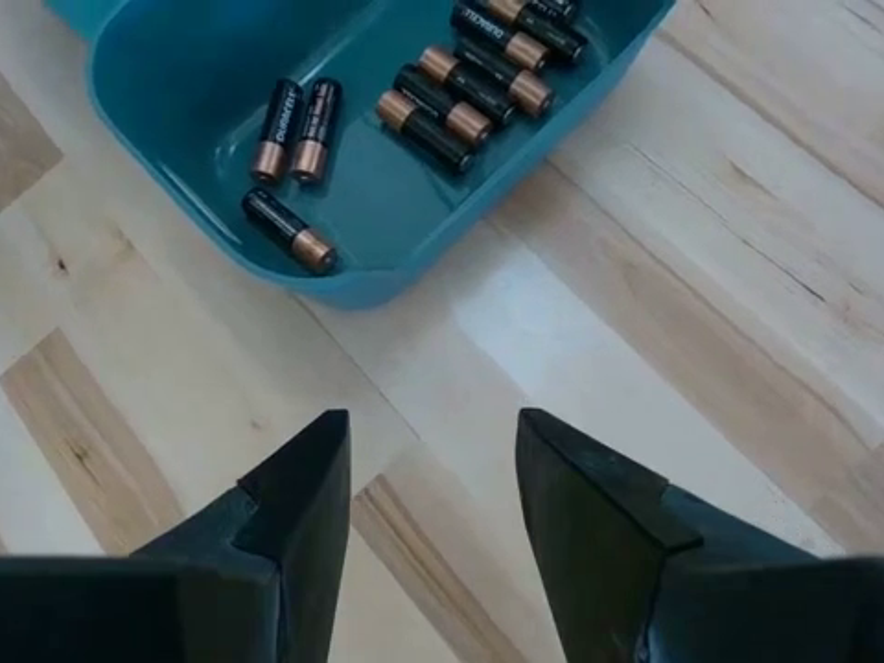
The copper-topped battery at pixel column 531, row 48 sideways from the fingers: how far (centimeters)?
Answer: Best guess: 5.7 centimeters to the right.
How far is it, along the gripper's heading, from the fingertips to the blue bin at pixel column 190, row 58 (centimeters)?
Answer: About 17.4 centimeters along the axis.
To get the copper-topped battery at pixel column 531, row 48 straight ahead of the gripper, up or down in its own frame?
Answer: In the end effector's frame, pointing straight at the copper-topped battery at pixel column 531, row 48 requires the gripper to move up.
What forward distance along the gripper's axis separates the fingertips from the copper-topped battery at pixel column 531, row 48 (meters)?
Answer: Looks like 0.189 meters.
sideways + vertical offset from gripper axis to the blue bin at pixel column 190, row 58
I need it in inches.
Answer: The in-plane displacement from the gripper axis to the blue bin at pixel column 190, row 58 amounts to 3.4 inches to the left and 3.1 inches up.
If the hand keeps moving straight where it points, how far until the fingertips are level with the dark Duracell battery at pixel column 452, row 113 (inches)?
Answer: 7.1 inches more.
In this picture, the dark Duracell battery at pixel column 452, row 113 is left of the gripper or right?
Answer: The answer is right.
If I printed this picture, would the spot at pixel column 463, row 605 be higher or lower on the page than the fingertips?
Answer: The spot at pixel column 463, row 605 is lower in the picture.
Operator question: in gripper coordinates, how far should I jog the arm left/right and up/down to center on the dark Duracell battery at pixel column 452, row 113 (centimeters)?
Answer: Move 2.3 centimeters to the right and 5.6 centimeters up.
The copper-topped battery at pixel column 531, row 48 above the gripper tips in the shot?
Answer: Yes.
